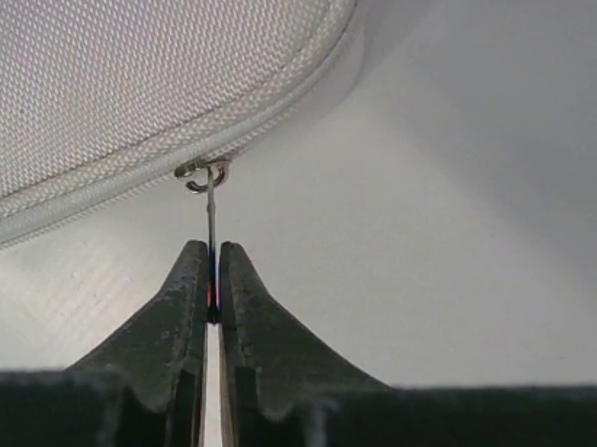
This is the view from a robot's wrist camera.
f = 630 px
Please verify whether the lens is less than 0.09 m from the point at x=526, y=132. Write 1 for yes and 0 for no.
0
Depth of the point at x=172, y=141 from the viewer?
roughly 14.1 cm
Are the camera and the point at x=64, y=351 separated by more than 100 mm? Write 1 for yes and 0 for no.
1
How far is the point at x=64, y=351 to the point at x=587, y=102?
roughly 21.6 cm
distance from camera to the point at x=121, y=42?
roughly 13.9 cm
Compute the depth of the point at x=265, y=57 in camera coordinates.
roughly 13.7 cm
